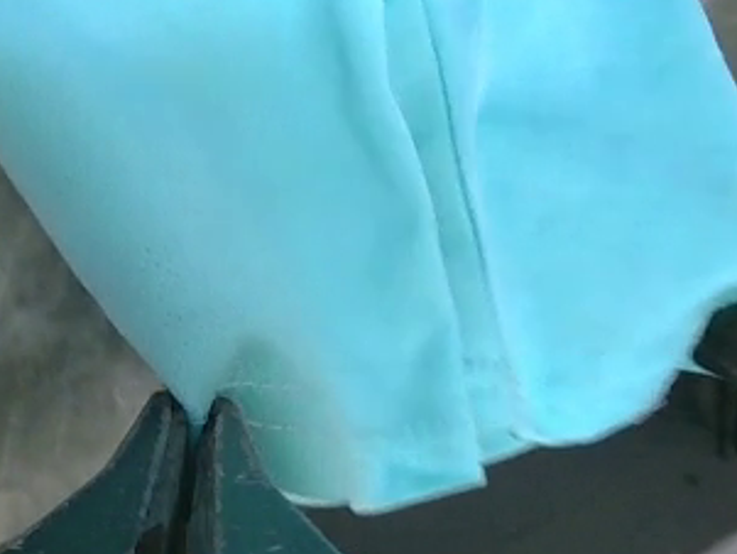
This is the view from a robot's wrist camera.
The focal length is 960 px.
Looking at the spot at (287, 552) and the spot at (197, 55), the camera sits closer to the spot at (287, 552).
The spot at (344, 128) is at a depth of 20.8 centimeters.
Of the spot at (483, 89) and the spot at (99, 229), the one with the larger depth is the spot at (483, 89).
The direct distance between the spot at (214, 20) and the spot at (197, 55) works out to 0.8 centimeters.
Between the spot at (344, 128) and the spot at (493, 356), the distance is 6.0 centimeters.
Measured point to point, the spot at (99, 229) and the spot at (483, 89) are 9.9 centimeters apart.
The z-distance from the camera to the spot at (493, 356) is 21.7 centimeters.
